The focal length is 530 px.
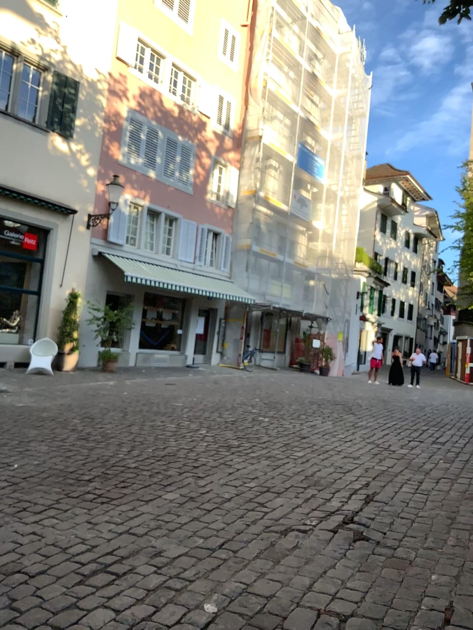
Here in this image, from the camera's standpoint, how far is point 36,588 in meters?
2.54

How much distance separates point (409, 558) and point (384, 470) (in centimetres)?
191

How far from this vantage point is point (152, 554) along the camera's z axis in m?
2.95

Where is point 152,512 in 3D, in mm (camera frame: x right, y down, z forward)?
(-569, 1402, 3629)

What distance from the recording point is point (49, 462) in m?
4.81

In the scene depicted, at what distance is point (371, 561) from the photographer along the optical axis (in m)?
2.93

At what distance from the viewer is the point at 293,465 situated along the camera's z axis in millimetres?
4965

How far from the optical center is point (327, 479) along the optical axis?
4.51 metres

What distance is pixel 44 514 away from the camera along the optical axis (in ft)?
11.5

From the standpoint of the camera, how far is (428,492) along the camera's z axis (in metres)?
4.23

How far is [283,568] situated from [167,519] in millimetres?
985

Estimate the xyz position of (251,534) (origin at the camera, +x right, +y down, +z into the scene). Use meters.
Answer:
(0.10, 1.40, 3.27)

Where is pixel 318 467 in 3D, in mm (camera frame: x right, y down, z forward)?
(762, 1479, 4891)

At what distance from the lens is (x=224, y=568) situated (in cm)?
279
